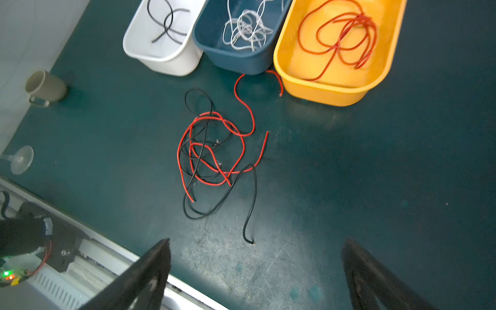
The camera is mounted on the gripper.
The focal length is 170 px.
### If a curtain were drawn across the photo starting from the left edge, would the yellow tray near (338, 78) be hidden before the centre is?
no

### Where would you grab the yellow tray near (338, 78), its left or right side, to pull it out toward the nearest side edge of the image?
right

